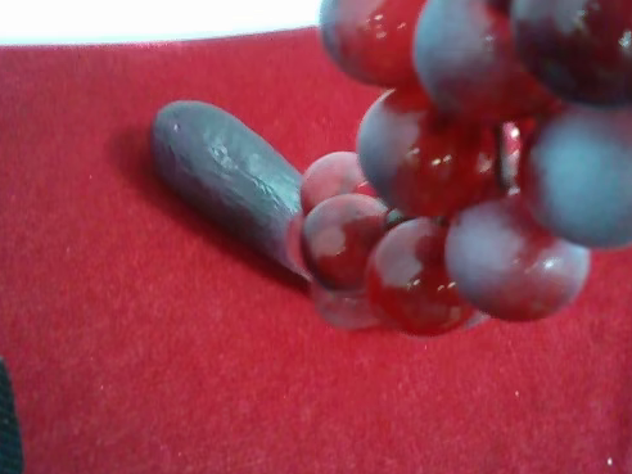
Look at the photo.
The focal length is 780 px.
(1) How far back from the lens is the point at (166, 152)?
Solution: 366 mm
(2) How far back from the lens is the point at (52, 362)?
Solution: 318 mm
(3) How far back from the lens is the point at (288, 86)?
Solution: 456 mm
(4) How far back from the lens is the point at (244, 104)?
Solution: 437 mm
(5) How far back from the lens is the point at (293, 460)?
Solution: 323 mm
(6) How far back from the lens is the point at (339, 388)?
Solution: 349 mm
